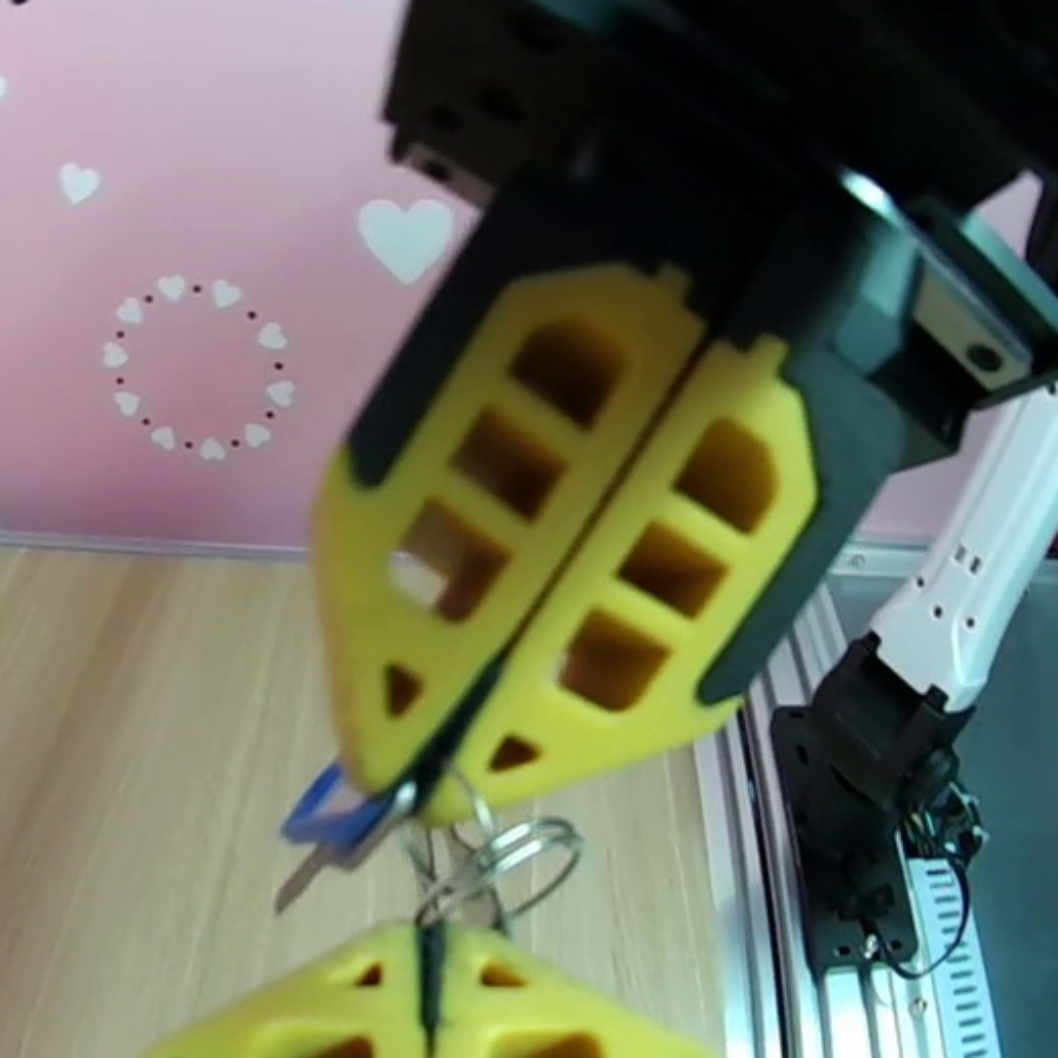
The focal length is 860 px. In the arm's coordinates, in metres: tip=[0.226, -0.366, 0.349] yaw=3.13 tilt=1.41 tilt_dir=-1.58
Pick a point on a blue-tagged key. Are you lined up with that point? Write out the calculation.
Blue-tagged key: at (323, 811)
Spot straight below the gripper: below the image
Offset right in the image ~ -0.015 m
Offset up in the image ~ 0.022 m
Image right, in the arm's axes = (cos(yaw), sin(yaw)) = (cos(3.13), sin(3.13)) = (-1.000, 0.012)
Image up, in the arm's axes = (-sin(yaw), cos(yaw)) = (-0.012, -1.000)
Move = offset right * image right + offset up * image up = -0.015 * (-1.000, 0.012) + 0.022 * (-0.012, -1.000) = (0.015, -0.022) m
Target = tip + move = (0.226, -0.366) + (0.015, -0.022) = (0.241, -0.388) m
Length of the move = sqrt(0.015**2 + (-0.022)**2) = 0.027 m
Lined up (within 0.02 m)? 0.027 >= 0.02, so no
